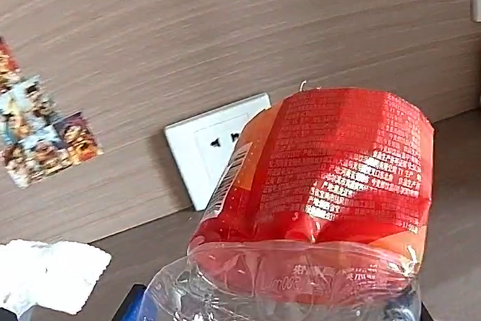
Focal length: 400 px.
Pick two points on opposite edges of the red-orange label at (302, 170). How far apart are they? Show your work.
Real size ~ 5.9 cm
Opposite edges: (229, 162), (432, 185)
Size in the image = sqrt((432 - 229)**2 + (185 - 162)**2) = 204 px
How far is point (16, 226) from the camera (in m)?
0.32
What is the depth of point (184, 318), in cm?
9.5
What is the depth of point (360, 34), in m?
0.31
